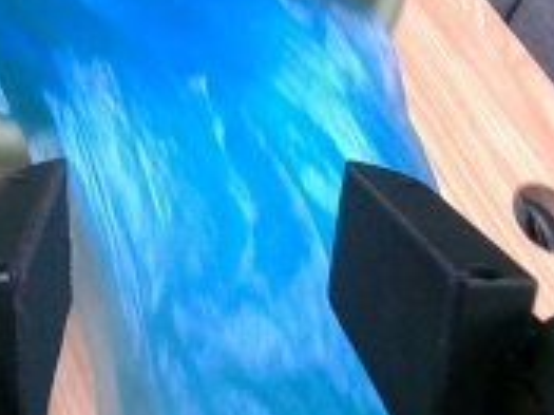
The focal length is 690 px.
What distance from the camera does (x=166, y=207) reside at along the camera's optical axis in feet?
0.50

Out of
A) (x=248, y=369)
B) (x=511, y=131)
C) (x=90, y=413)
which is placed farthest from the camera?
(x=511, y=131)

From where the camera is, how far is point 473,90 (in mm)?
506

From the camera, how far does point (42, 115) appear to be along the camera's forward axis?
0.15 meters

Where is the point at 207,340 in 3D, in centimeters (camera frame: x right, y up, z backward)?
(-1.4, -2.7, -13.9)

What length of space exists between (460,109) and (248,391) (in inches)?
15.45

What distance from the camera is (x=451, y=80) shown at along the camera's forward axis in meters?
0.50

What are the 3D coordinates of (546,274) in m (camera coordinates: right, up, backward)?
(0.157, -0.039, -0.456)

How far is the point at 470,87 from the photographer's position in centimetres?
50.8

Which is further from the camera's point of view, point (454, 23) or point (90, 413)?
point (454, 23)

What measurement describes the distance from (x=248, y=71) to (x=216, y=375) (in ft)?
0.26

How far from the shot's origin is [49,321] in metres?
0.08

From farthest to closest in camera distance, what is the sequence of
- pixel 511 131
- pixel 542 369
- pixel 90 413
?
pixel 511 131 → pixel 90 413 → pixel 542 369

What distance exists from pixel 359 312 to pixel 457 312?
0.080 ft

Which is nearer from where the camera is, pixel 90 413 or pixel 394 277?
pixel 394 277

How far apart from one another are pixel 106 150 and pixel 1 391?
0.09m

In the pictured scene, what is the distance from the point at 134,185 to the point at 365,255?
0.225ft

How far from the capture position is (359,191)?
9.9 cm

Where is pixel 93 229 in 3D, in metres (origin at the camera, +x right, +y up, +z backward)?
(-0.039, -0.005, -0.143)

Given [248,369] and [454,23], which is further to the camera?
[454,23]

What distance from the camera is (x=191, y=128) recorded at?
0.16 metres

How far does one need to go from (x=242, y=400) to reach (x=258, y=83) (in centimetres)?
7.8

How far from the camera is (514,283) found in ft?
0.25
